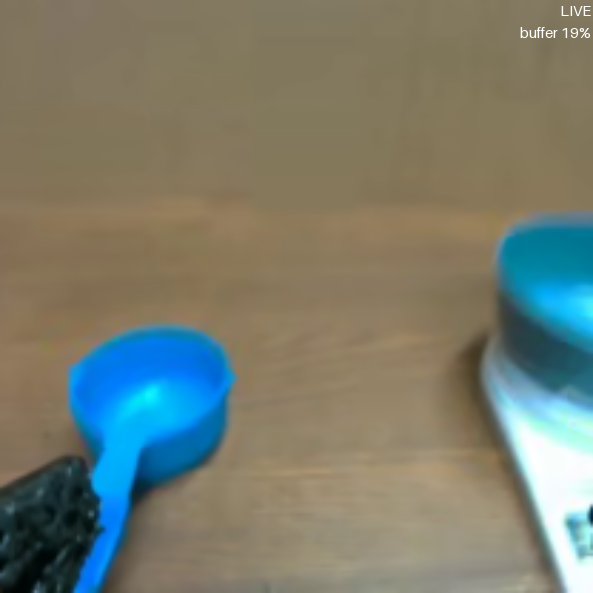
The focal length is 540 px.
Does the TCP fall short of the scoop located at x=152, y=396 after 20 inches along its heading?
No
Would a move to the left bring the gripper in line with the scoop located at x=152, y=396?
Yes
